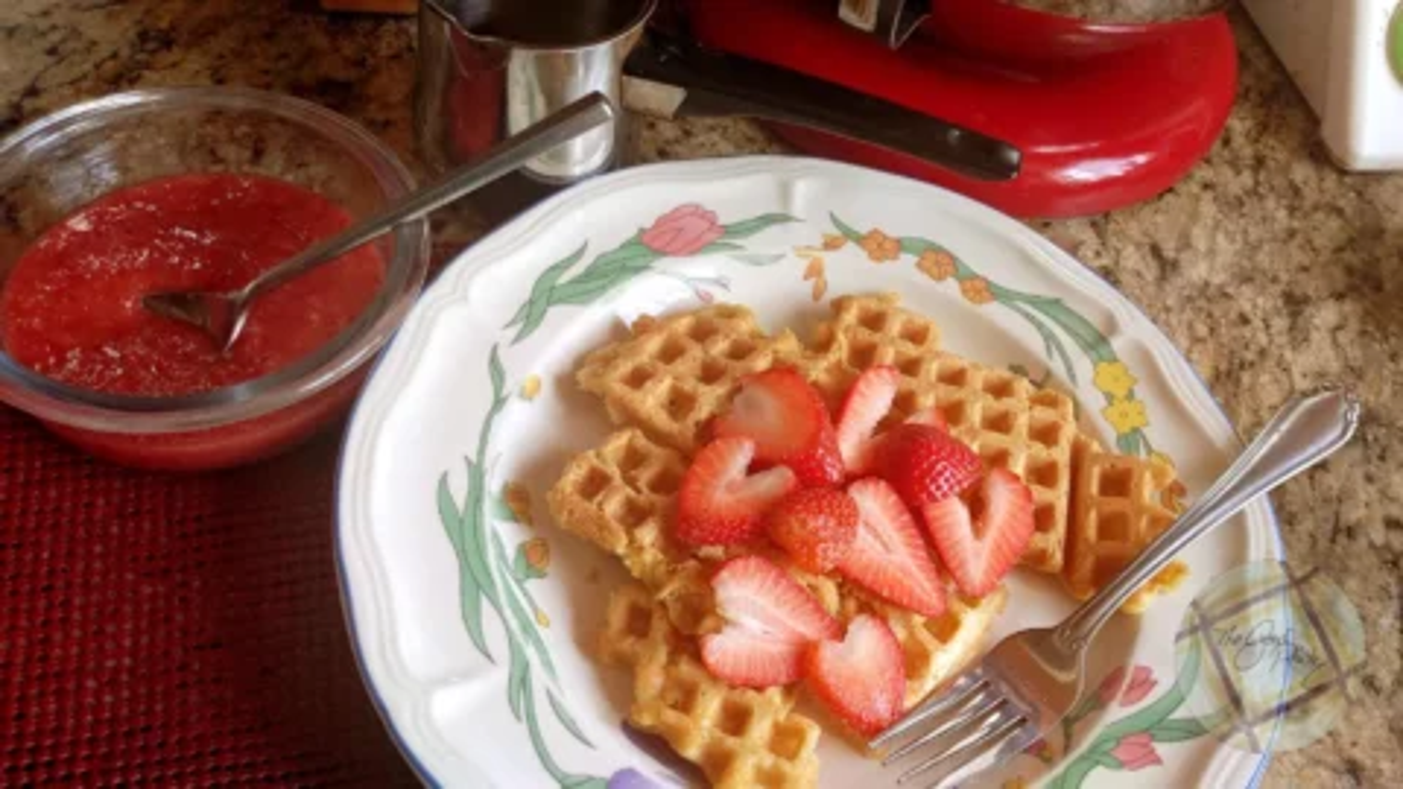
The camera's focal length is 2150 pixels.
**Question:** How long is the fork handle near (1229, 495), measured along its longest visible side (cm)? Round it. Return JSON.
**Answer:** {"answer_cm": 11}

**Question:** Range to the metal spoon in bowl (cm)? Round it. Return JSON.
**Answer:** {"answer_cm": 63}

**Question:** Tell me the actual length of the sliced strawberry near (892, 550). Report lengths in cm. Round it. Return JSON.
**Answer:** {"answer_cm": 4}

